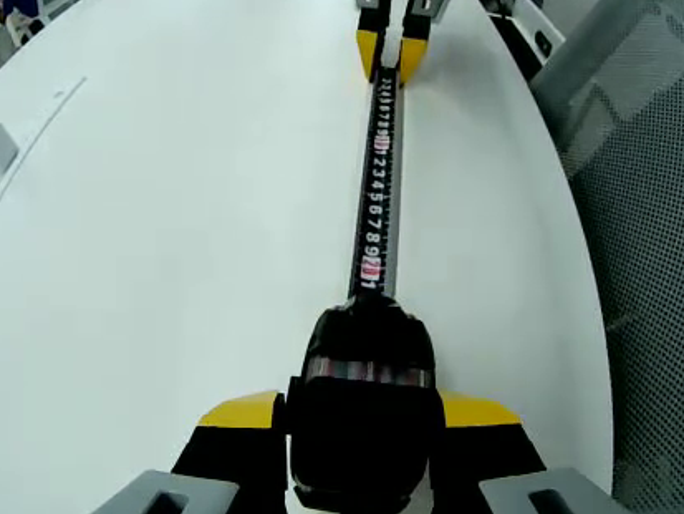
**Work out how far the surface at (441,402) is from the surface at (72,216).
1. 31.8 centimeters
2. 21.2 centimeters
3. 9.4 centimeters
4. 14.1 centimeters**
1

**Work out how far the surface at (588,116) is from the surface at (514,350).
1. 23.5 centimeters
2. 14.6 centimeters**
1

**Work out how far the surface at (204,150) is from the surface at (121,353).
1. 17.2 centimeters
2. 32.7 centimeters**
1

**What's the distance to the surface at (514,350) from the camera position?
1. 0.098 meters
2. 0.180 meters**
2

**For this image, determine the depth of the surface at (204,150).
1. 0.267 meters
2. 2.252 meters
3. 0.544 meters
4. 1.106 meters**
1

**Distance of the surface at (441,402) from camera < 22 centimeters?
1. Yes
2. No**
1

